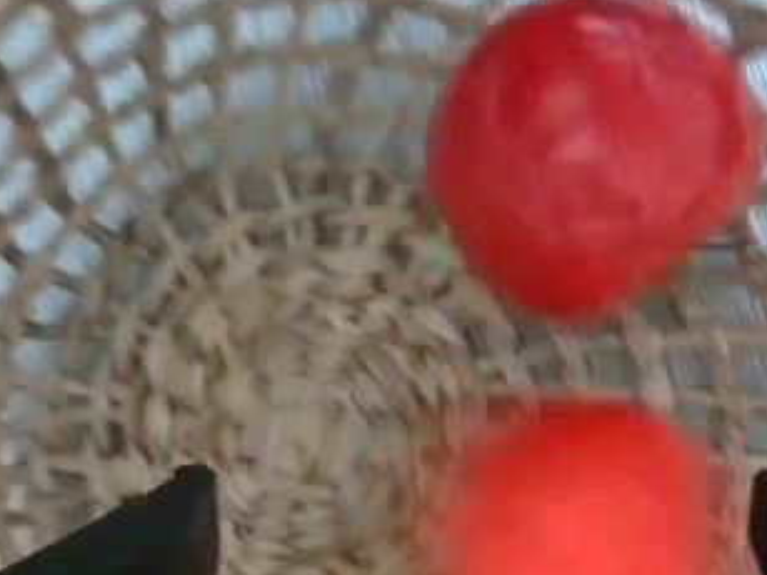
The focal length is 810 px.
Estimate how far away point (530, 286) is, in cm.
18.5
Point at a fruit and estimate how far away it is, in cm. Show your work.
Position in the image: (595, 138)
Endpoints: (467, 261), (700, 35)
Size in the image = √((700 - 467)² + (261 - 35)²) = 325 px
True size ≈ 6.8 cm
Depth = focal length × true size / size in the image = 810 × 6.8 / 325 = 16.9 cm
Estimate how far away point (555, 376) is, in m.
0.24
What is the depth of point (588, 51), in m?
0.16
